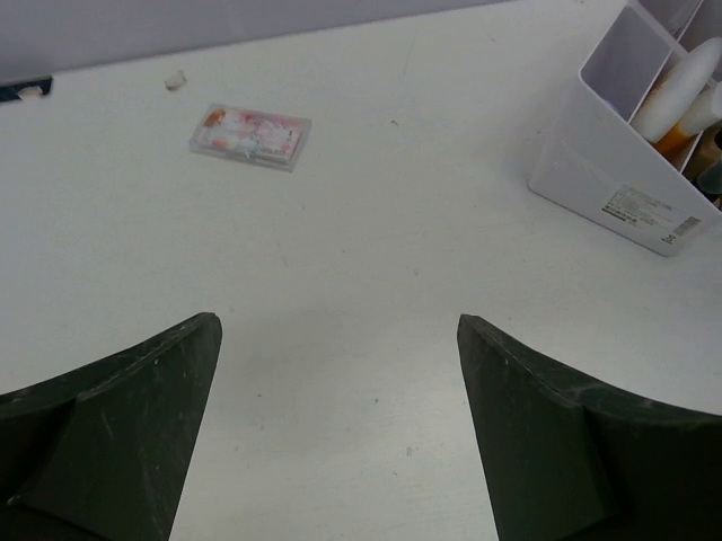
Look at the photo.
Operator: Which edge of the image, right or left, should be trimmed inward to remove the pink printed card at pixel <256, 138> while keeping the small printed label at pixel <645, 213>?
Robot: left
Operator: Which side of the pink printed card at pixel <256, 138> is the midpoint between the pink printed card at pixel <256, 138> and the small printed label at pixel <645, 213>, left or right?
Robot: right
